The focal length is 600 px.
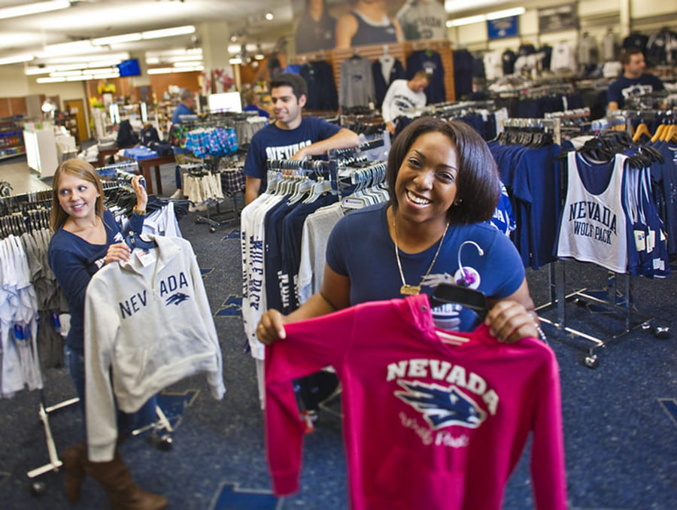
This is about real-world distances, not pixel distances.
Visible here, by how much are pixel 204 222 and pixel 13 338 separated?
14.8 ft

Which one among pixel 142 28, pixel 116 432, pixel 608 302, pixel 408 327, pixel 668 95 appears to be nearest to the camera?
pixel 408 327

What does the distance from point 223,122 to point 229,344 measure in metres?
4.76

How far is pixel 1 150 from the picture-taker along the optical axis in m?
17.7

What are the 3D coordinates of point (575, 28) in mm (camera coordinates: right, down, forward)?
(5681, -5447, 14492)

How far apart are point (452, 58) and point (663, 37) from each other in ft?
14.6

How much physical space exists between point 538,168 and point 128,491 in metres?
2.57

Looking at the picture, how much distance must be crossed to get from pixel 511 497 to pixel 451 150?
39.7 inches

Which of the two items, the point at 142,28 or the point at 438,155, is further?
the point at 142,28

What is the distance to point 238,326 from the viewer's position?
12.7ft

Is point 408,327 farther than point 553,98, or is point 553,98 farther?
point 553,98

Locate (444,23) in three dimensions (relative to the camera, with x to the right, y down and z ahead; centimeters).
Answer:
(182, -396, 1032)

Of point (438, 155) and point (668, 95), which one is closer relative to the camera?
point (438, 155)

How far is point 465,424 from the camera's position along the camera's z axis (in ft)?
4.43

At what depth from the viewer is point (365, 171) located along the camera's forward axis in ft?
8.68

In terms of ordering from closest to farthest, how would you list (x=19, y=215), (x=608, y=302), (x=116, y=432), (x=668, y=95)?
(x=116, y=432)
(x=19, y=215)
(x=608, y=302)
(x=668, y=95)

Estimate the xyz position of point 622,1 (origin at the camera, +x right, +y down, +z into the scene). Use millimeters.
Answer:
(6165, -5512, 13102)

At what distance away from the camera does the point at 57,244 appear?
7.33 ft

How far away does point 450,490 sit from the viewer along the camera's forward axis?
136cm

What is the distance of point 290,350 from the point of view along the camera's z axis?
1.44 m

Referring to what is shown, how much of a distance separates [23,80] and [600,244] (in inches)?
972

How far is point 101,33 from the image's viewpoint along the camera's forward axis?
16156 mm

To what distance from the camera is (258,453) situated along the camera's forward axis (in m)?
2.54
